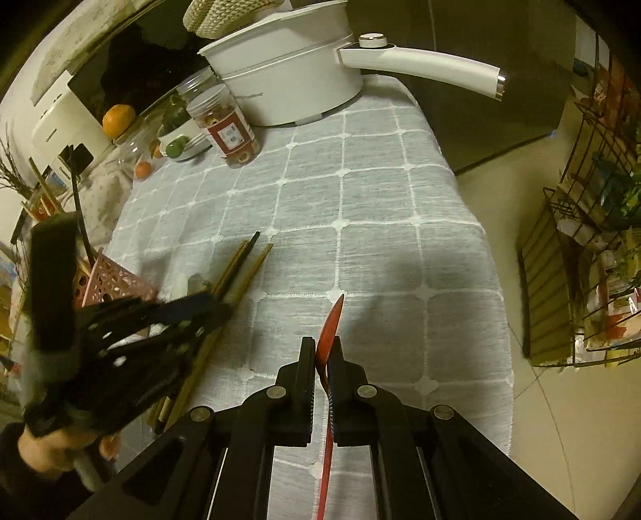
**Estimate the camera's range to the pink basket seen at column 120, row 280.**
20.6 centimeters.

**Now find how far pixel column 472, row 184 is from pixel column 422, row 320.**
59.3 centimeters.

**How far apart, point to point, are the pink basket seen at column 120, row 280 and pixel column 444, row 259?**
32.4 centimeters.

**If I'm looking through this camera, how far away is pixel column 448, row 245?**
18.6 centimeters.

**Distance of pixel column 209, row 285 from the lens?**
23.4 centimeters.

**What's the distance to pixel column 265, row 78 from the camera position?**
22.9 centimeters.

